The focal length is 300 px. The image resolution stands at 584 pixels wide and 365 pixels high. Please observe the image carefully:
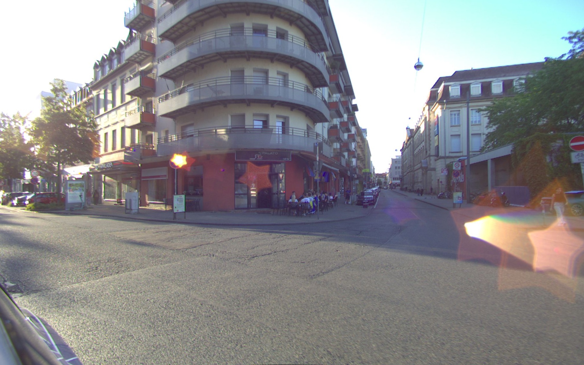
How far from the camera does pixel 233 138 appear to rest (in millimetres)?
17812

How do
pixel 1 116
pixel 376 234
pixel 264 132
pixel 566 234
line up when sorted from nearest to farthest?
1. pixel 376 234
2. pixel 566 234
3. pixel 264 132
4. pixel 1 116

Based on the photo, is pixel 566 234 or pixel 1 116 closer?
pixel 566 234

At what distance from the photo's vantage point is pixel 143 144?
2671 cm

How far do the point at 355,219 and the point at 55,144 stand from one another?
25794 millimetres

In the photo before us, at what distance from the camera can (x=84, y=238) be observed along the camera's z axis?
979 centimetres

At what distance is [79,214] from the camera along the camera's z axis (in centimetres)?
2217

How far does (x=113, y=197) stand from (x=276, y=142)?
24.7 meters

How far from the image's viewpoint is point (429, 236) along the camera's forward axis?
991 centimetres

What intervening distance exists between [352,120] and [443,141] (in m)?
19.7

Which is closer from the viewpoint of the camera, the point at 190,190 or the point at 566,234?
the point at 566,234

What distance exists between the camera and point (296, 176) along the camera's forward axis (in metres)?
21.0

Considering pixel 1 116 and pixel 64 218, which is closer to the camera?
pixel 64 218

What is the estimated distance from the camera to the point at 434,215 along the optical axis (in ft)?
64.0

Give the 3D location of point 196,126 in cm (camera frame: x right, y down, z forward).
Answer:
(-626, -368, 2080)

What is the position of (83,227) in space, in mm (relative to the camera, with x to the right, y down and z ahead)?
(-9076, 1976, 13477)

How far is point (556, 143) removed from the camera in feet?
65.7

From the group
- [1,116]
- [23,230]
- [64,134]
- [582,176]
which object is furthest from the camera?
[1,116]

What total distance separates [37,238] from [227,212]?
995 centimetres

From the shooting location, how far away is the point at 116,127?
101 feet

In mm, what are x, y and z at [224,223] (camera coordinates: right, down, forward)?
(-3010, 1955, 14550)

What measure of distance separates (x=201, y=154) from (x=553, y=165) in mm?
23072

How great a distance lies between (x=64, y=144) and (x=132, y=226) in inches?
780
